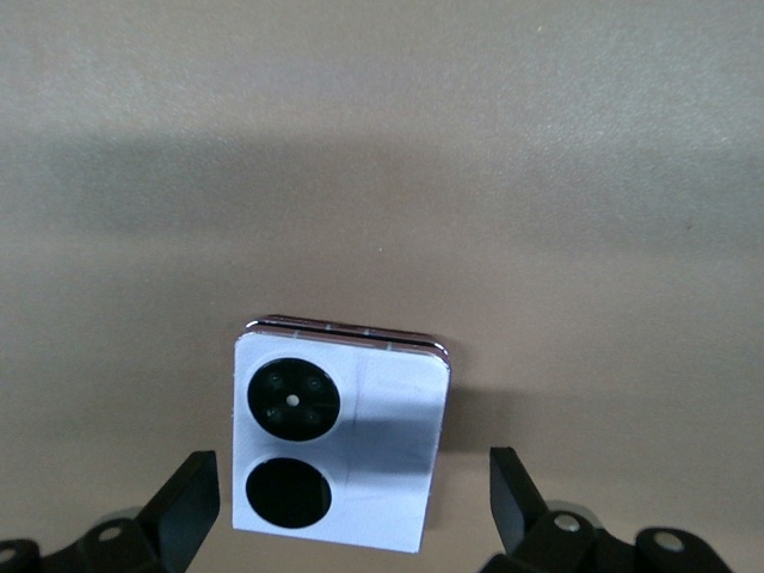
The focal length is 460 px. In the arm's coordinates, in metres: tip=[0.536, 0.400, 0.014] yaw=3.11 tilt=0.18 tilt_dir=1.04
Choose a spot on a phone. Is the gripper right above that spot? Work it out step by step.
Phone: pixel (340, 436)
Where the gripper would land: (354, 454)
Error right in the image: about -0.005 m
Error up in the image: about 0.008 m
Image right, in the arm's axes = (cos(yaw), sin(yaw)) = (cos(3.11), sin(3.11)) = (-1.000, 0.032)
Image up, in the arm's axes = (-sin(yaw), cos(yaw)) = (-0.032, -1.000)
Move = error right * image right + error up * image up = -0.005 * (-1.000, 0.032) + 0.008 * (-0.032, -1.000) = (0.005, -0.008) m
Goal = tip + move = (0.536, 0.400) + (0.005, -0.008) = (0.541, 0.392) m
Distance to move = sqrt(0.005^2 + (-0.008)^2) = 0.009 m
Lined up (within 0.02 m)? 0.009 < 0.02, so yes
